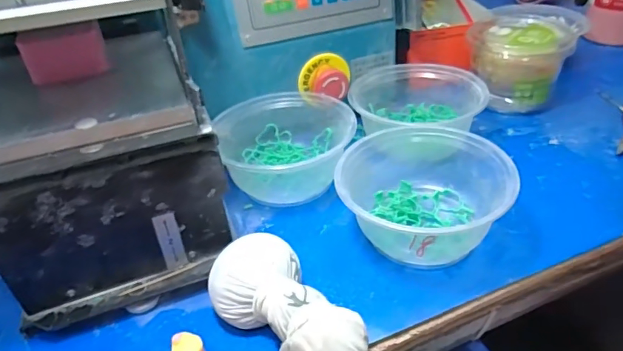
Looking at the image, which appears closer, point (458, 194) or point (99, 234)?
point (99, 234)

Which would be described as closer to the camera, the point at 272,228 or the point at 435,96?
the point at 272,228

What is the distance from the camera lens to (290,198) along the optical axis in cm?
43.9

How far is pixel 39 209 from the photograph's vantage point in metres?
0.297

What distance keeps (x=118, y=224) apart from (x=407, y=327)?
207 millimetres

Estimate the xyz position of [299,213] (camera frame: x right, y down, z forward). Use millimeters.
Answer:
(-10, 34, 428)

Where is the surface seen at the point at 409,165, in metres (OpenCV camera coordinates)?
(0.090, -0.009, 0.428)

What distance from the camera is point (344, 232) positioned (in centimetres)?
40.2

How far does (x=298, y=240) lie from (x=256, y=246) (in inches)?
2.67

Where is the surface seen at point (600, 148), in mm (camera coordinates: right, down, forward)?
(291, -27, 463)

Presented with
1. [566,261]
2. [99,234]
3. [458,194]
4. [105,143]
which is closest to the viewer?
[105,143]

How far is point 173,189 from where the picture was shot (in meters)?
0.323

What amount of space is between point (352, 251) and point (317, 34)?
0.227m

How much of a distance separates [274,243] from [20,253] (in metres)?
0.162

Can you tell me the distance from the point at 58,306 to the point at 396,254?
0.249 meters

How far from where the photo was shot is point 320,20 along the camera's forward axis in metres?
0.473

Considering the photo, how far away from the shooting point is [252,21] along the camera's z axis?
450 mm

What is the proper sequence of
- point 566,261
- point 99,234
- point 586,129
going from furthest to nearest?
1. point 586,129
2. point 566,261
3. point 99,234

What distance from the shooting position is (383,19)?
493 mm

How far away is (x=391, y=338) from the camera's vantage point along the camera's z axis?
0.319 meters

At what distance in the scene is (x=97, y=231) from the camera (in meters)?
0.324

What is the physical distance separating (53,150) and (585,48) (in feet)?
2.264
